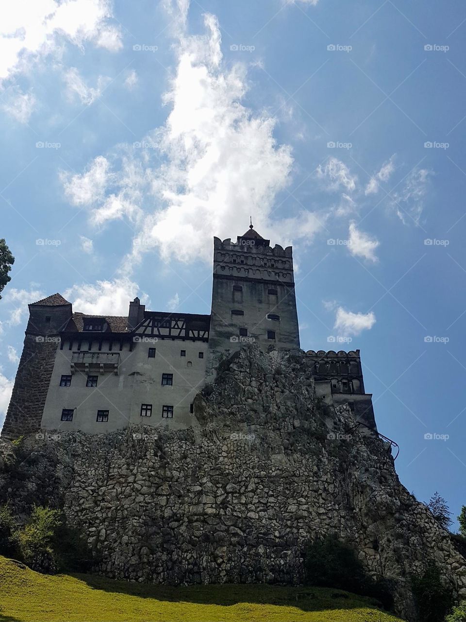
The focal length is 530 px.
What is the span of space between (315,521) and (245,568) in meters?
6.83

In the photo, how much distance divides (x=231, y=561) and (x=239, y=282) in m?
28.4

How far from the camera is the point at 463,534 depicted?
46.6 meters

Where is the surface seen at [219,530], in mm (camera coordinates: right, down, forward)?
(-1017, 16729, 40094)

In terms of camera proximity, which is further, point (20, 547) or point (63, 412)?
point (63, 412)

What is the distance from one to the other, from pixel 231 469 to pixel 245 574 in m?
8.18

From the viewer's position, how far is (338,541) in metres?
40.3

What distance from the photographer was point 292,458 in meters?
45.0

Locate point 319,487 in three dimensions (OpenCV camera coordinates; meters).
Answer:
(7.20, 14.66, 43.75)

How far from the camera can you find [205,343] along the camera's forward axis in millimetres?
52219

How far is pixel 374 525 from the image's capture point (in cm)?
4122

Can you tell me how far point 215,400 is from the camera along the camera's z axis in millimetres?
47406

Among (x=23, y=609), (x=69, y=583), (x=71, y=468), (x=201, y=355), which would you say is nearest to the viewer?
(x=23, y=609)

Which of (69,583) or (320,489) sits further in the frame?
(320,489)

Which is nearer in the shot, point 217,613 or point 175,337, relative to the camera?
point 217,613

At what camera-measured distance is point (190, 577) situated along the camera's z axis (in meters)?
37.6

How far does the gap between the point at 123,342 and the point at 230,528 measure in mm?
20314

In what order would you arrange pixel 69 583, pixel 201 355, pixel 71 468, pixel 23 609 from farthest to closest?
1. pixel 201 355
2. pixel 71 468
3. pixel 69 583
4. pixel 23 609

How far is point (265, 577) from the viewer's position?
3806cm

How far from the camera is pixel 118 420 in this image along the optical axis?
46438mm

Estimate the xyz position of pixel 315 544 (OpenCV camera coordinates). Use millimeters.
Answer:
(6247, 17708, 39969)

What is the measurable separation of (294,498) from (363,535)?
19.4ft

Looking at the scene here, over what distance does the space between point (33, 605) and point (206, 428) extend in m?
20.2
